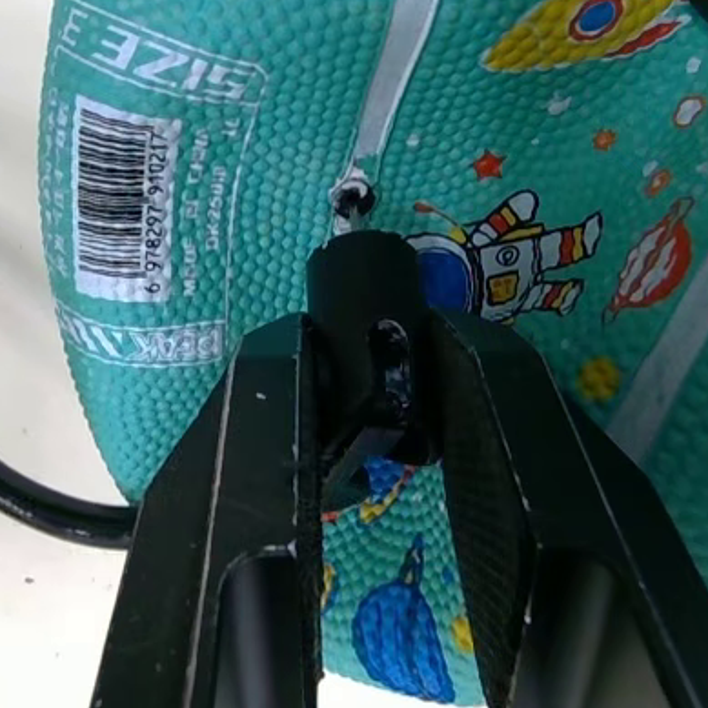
Q1. For a two-finger grasp, how wide is the white barcode label in inches? Number only.
A1. 0.5

Q2. How long is the white barcode label from one end to the other in inches? Number only.
A2. 1.1

Q3. Looking at this photo, what's the depth of the white barcode label in inches? Number only.
A3. 3.8

